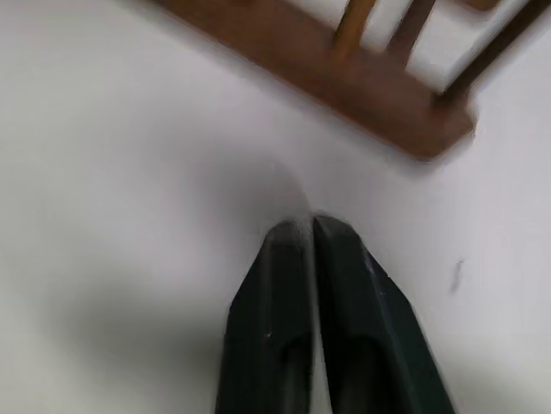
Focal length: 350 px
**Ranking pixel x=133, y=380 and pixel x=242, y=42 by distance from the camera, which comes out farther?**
pixel x=242, y=42

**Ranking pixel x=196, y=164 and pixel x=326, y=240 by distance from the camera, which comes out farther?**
pixel x=196, y=164

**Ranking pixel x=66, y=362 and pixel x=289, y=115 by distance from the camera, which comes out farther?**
pixel x=289, y=115

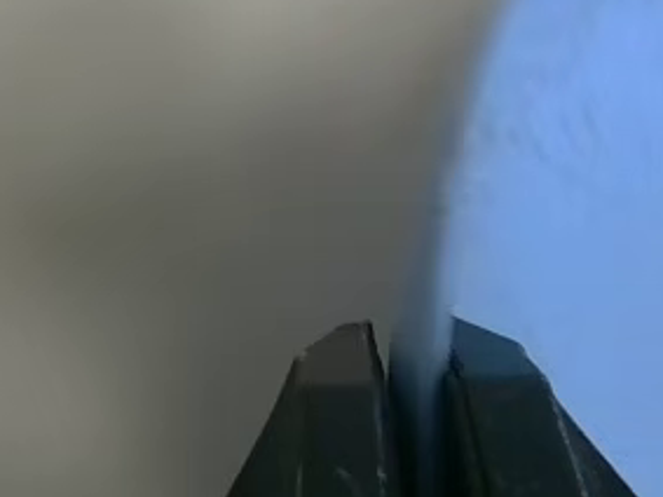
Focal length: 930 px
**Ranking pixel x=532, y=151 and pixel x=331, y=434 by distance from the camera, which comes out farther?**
pixel x=532, y=151

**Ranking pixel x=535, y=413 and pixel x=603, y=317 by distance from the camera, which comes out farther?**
pixel x=603, y=317

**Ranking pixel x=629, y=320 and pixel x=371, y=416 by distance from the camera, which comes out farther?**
pixel x=629, y=320

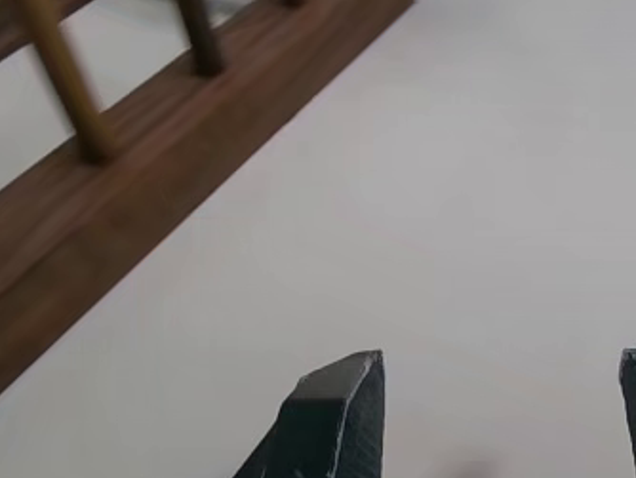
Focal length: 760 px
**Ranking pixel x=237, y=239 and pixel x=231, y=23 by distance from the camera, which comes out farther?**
pixel x=231, y=23

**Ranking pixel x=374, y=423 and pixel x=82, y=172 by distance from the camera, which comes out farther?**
pixel x=82, y=172

